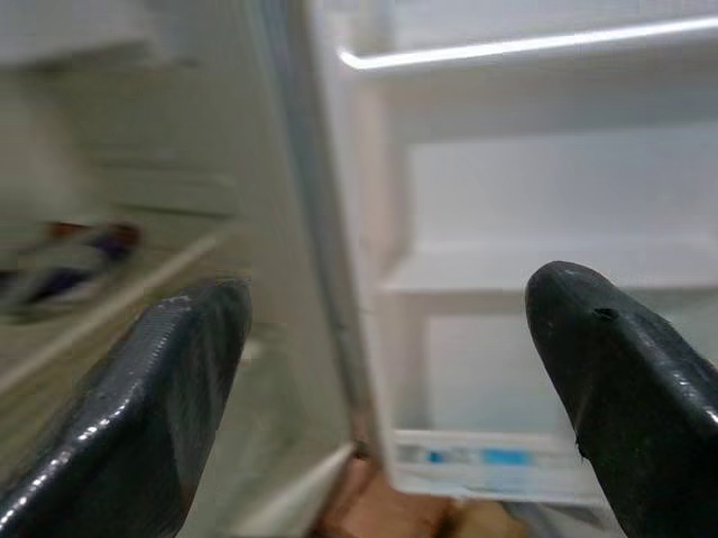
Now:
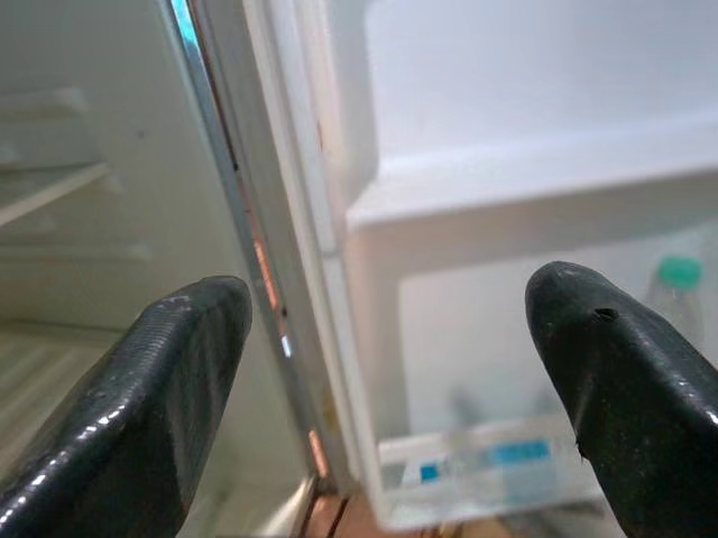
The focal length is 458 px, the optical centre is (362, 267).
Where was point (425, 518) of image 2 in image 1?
[433, 488]
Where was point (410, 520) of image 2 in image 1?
[419, 487]
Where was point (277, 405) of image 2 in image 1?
[335, 386]
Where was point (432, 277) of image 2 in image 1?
[452, 320]
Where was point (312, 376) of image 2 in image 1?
[361, 372]
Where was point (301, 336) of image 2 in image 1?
[355, 345]
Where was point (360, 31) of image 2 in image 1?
[409, 164]
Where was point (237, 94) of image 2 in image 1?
[325, 191]
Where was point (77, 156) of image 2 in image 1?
[220, 209]
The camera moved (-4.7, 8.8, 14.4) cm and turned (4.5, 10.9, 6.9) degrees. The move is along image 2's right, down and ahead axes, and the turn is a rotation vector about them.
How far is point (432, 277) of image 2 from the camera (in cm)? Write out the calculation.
Same point in image 1: (452, 320)
Lens distortion: small
With the camera's turn undone = (452, 320) rotated by (-4.5, -10.9, -6.9) degrees = (372, 349)
Disparity in y = 349 − 277 = 72 px
Pixels from centre = 349 − 267 = 82 px
Depth = (focal length × move down − pixels from centre × move ahead) / disparity = (458 × 8.8 − 82 × 14.4) / 72 = (4030.4 − 1180.8) / 72 = 2849.6 / 72 = 39.6 cm
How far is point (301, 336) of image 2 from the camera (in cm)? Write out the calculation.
Same point in image 1: (355, 345)
Lens distortion: small
With the camera's turn undone = (355, 345) rotated by (-4.5, -10.9, -6.9) degrees = (278, 390)
Disparity in y = 390 − 336 = 54 px
Pixels from centre = 390 − 267 = 123 px
Depth = (focal length × move down − pixels from centre × move ahead) / disparity = (458 × 8.8 − 123 × 14.4) / 54 = (4030.4 − 1771.2) / 54 = 2259.2 / 54 = 41.8 cm
